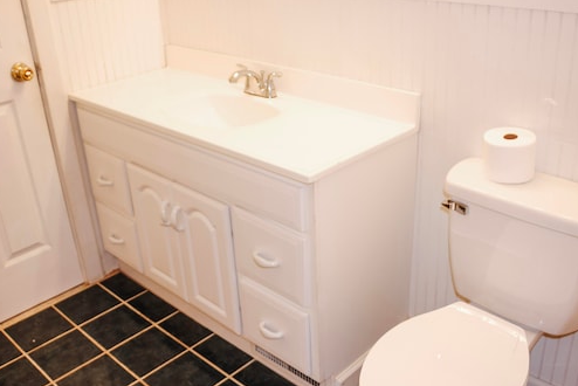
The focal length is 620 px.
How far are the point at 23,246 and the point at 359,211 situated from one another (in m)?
1.30

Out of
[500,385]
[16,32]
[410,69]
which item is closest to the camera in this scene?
[500,385]

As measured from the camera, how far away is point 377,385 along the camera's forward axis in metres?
1.33

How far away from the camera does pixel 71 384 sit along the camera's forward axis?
196 cm

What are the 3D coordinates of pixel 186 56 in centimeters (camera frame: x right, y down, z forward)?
(-39, -51, 236)

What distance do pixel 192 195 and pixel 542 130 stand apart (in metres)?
0.98

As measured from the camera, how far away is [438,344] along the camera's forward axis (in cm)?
142

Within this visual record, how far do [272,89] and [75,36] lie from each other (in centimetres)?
73

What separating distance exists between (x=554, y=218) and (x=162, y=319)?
1.43 m

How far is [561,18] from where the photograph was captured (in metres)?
1.40

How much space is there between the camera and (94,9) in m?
2.19

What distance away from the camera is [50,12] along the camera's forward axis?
2075 mm

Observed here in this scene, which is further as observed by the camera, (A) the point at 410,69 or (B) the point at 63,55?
(B) the point at 63,55

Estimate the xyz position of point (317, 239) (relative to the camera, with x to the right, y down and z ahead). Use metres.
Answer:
(0.07, 0.12, 1.56)

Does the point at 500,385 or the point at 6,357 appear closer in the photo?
the point at 500,385

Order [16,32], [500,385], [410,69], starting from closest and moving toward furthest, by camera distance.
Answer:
[500,385], [410,69], [16,32]

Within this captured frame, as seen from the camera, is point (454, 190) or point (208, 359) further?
point (208, 359)

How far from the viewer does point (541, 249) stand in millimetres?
1422

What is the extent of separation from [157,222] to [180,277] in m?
0.20

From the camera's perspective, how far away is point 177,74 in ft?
7.77

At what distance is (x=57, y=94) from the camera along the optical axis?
216cm

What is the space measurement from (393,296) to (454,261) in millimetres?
359

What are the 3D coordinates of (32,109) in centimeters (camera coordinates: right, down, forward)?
(-87, -28, 214)
